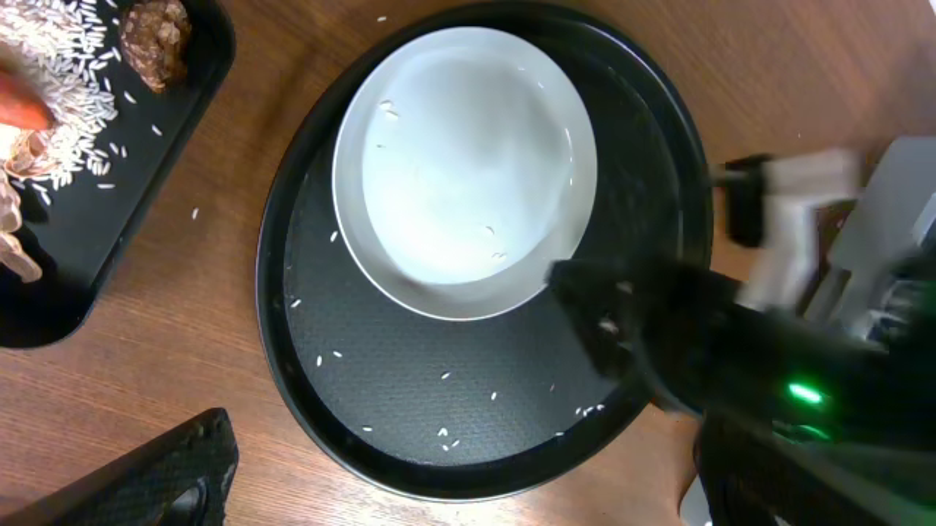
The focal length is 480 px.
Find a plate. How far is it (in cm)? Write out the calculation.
Pixel: (465, 162)
Edge pixels: (464, 28), (464, 319)
Size in the image = 319 - 28 = 291 px
Actual size ≈ 19.4 cm
Distance from the camera = focal length × actual size / size in the image = 480 × 19.4 / 291 = 32.0 cm
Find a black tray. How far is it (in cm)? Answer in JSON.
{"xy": [76, 233], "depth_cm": 24.5}
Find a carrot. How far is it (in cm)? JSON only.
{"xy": [24, 110], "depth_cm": 21.8}
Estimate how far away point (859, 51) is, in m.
0.469
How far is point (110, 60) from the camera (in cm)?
23.3
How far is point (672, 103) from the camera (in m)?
0.356
